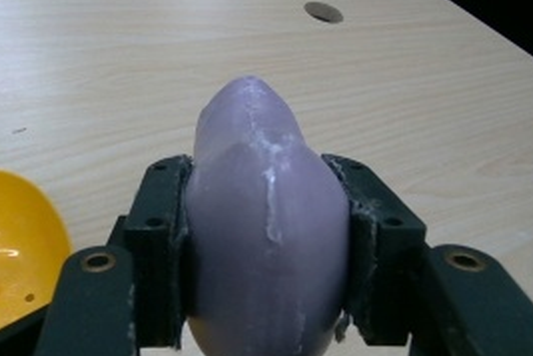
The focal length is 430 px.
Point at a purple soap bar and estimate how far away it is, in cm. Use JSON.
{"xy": [264, 197], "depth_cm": 7.3}
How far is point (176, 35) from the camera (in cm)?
42.0
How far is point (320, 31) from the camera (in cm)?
49.4
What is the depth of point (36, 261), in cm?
21.2
